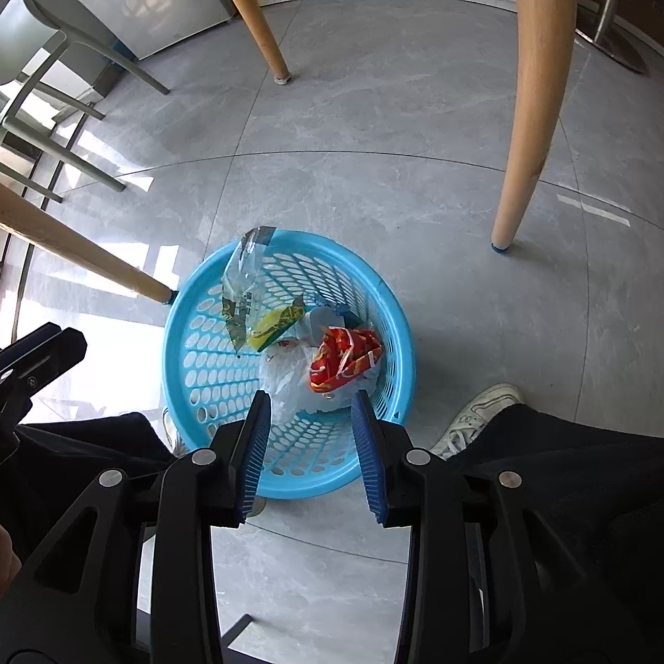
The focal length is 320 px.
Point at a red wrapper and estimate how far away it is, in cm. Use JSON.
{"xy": [345, 355], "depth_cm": 37.5}
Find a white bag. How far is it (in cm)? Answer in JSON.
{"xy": [288, 376], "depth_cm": 41.7}
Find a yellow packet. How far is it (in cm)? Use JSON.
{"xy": [273, 325], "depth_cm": 43.1}
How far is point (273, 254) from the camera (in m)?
0.33
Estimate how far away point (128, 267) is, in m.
0.47
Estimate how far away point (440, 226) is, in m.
0.51
